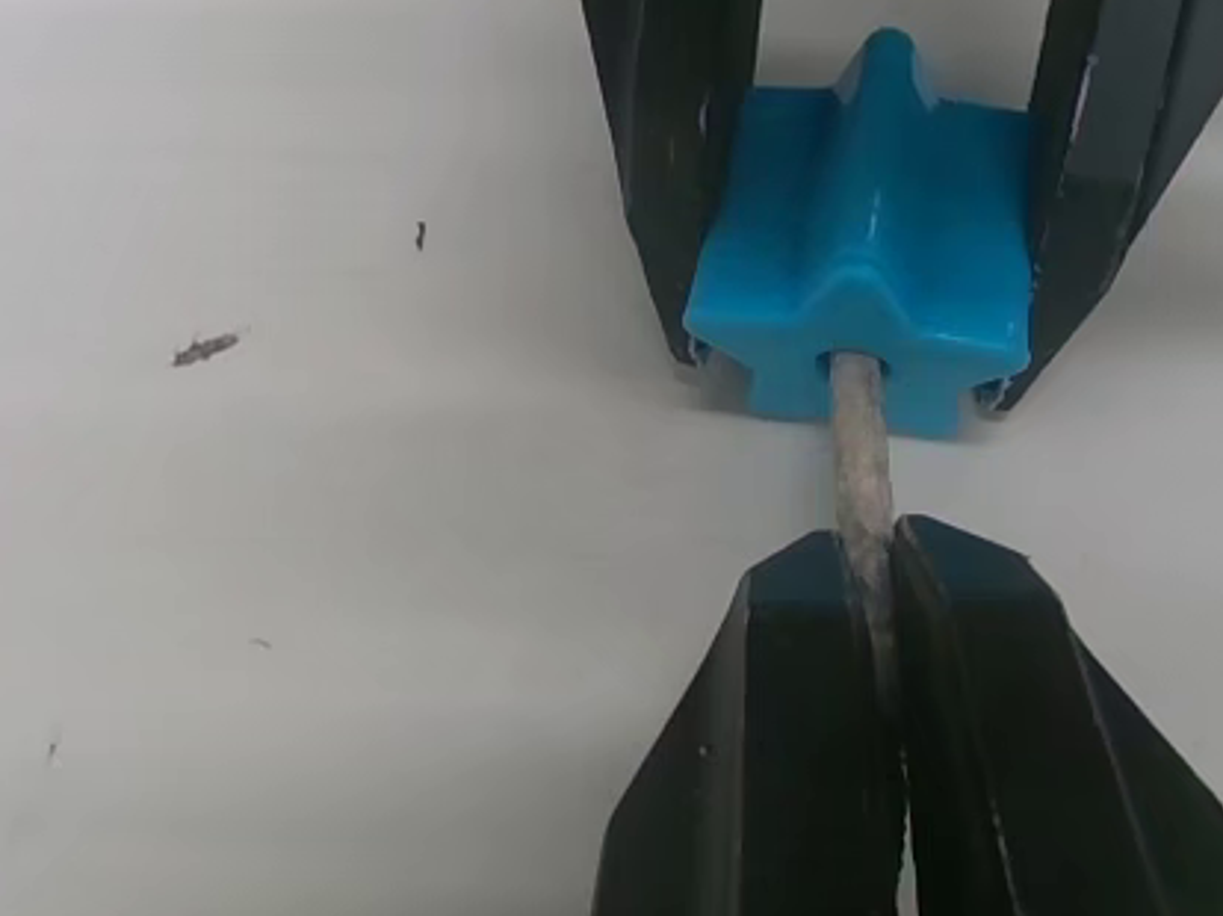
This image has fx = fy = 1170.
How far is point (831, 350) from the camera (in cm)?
10.6
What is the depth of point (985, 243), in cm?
10.6
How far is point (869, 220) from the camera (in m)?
0.10
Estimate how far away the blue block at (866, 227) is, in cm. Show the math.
Real size ≈ 2.8 cm
Endpoints: (721, 208), (1026, 248)
Size in the image = √((1026 − 721)² + (248 − 208)²) = 308 px
Distance from the camera = focal length × real size ÷ size in the image = 1170 × 2.8 ÷ 308 = 10.6 cm
